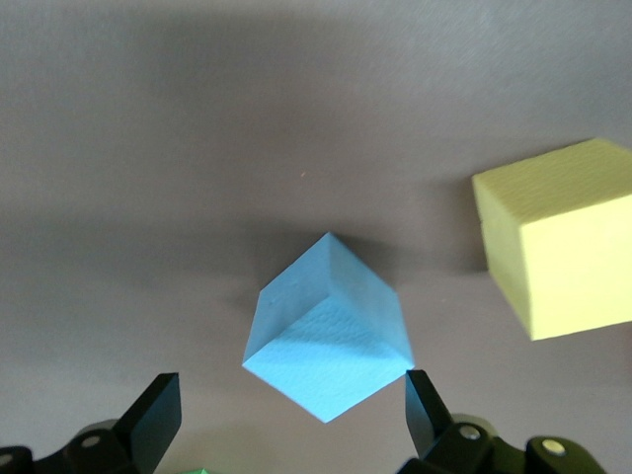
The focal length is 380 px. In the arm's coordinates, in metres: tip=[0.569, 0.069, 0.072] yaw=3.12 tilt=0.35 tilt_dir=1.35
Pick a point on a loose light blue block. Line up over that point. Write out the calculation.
Loose light blue block: at (326, 330)
Where the gripper would land: (297, 351)
Offset right in the image ≈ 0.014 m
Offset up in the image ≈ 0.012 m
Image right, in the arm's axes = (cos(yaw), sin(yaw)) = (cos(3.12), sin(3.12)) = (-1.000, 0.022)
Image up, in the arm's axes = (-sin(yaw), cos(yaw)) = (-0.022, -1.000)
Move = offset right * image right + offset up * image up = 0.014 * (-1.000, 0.022) + 0.012 * (-0.022, -1.000) = (-0.014, -0.012) m
Target = tip + move = (0.569, 0.069) + (-0.014, -0.012) = (0.555, 0.057) m
Length of the move = sqrt((-0.014)^2 + (-0.012)^2) = 0.018 m
Lined up before the move (within 0.02 m)? 0.018 < 0.02, so yes
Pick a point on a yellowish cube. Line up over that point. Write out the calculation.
Yellowish cube: at (557, 238)
Where the gripper would land: (297, 351)
Offset right in the image ≈ 0.102 m
Offset up in the image ≈ 0.061 m
Image right, in the arm's axes = (cos(yaw), sin(yaw)) = (cos(3.12), sin(3.12)) = (-1.000, 0.022)
Image up, in the arm's axes = (-sin(yaw), cos(yaw)) = (-0.022, -1.000)
Move = offset right * image right + offset up * image up = 0.102 * (-1.000, 0.022) + 0.061 * (-0.022, -1.000) = (-0.103, -0.059) m
Target = tip + move = (0.569, 0.069) + (-0.103, -0.059) = (0.466, 0.010) m
Length of the move = sqrt((-0.103)^2 + (-0.059)^2) = 0.119 m
Lined up before the move (within 0.02 m)? 0.119 >= 0.02, so no
